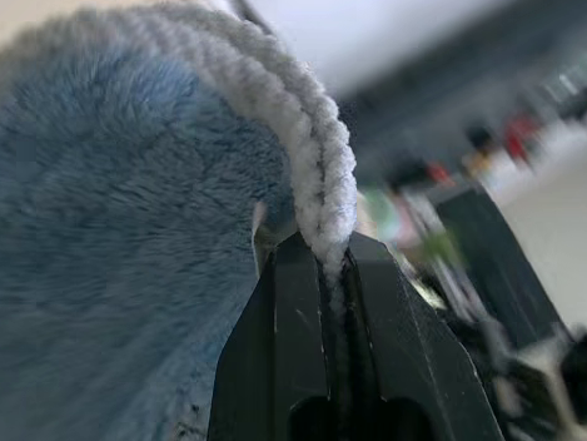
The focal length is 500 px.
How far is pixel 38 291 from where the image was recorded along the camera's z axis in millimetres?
110

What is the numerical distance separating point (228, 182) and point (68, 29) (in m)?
0.042

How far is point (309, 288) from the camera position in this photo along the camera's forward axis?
71mm

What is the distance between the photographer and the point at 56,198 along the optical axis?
0.344ft

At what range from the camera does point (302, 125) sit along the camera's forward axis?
84 millimetres

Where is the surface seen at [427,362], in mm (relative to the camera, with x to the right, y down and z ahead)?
(17, 18, 64)

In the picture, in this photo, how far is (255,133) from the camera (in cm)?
9.6

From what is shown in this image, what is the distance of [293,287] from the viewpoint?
0.233 feet

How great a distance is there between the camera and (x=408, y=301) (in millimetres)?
72

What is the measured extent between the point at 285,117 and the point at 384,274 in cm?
3.2

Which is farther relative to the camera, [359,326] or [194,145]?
[194,145]

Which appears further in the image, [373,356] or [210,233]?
[210,233]

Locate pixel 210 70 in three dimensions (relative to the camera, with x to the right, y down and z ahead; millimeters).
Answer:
(-16, -28, 91)

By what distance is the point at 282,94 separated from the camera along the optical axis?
0.286 ft

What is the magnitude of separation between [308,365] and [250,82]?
5.3 centimetres

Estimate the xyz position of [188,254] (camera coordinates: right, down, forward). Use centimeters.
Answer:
(-2.4, 0.8, 11.0)

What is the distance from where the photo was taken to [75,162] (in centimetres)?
10.1

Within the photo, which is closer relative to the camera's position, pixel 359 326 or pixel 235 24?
pixel 359 326

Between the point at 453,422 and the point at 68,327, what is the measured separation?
0.087m

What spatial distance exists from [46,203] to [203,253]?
3.6 centimetres
